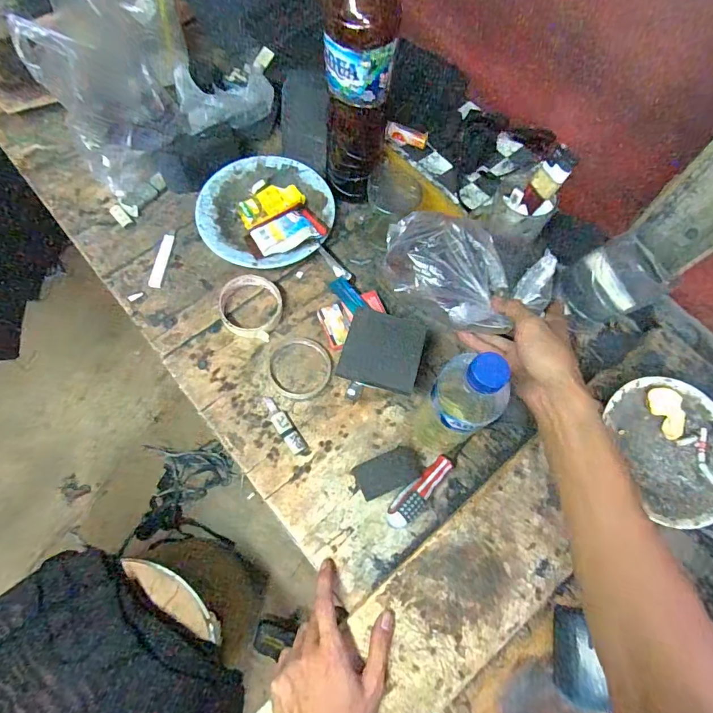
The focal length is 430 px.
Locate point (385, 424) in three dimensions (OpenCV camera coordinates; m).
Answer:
(0.037, 0.087, 0.557)

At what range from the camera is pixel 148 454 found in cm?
138.3

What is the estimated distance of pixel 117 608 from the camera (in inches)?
30.80

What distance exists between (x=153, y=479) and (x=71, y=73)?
118.3 centimetres

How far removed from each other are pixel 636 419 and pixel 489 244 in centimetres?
28.7

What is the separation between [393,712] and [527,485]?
0.28 m

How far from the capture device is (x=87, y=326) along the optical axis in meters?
1.48

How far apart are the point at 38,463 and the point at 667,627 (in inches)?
59.28

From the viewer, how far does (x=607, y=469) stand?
0.36 meters

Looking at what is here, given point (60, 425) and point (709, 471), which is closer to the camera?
point (709, 471)

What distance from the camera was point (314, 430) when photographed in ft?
1.81

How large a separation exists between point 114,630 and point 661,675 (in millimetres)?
832

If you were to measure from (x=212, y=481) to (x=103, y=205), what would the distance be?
2.968 feet

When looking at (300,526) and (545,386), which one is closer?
(545,386)

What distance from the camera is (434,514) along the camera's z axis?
1.702 ft

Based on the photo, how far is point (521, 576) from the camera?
483mm

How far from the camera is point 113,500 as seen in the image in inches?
52.14

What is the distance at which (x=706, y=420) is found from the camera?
53.9 centimetres

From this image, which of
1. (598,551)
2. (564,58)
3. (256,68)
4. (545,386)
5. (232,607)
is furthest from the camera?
(232,607)

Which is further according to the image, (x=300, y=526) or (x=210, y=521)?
(x=210, y=521)

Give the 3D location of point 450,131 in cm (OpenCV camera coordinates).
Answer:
(14.4, -34.3, 66.2)

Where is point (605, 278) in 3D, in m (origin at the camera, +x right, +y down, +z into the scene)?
(0.297, -0.093, 0.518)

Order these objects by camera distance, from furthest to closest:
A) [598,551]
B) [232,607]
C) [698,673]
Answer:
[232,607]
[598,551]
[698,673]
